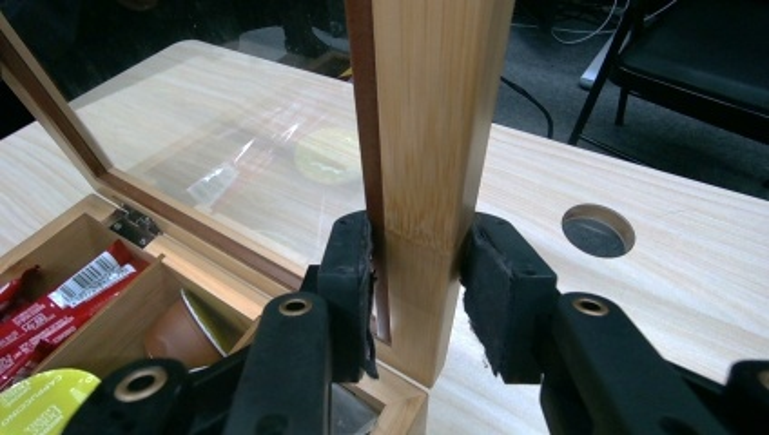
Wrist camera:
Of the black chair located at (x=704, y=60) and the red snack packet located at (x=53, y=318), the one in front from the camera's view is the red snack packet.
